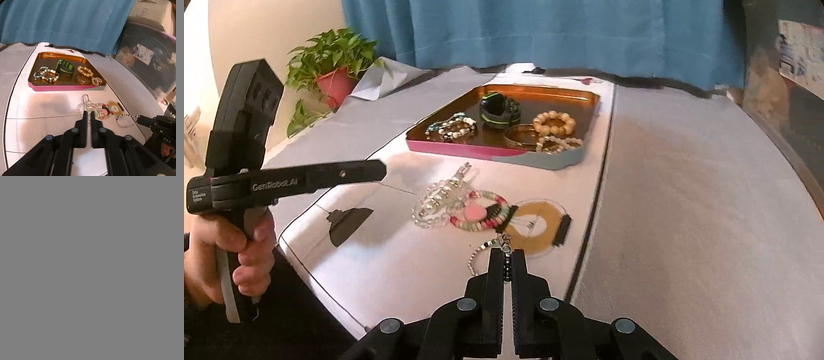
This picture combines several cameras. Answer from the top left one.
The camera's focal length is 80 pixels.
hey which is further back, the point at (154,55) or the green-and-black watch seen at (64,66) The point at (154,55).
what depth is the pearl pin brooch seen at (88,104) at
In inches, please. 8.1 inches.
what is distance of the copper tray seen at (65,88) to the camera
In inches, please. 8.2 inches.
